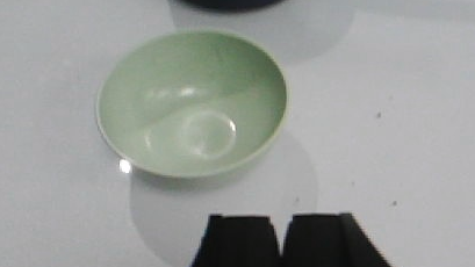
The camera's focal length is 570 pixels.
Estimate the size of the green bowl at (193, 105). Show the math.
Actual size: about 13.6 cm
Opposite edges: (98, 104), (286, 104)
Size in the image = 286 - 98 = 188 px
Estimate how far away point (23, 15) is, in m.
0.528
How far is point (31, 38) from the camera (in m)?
0.510
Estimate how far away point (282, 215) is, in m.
0.408
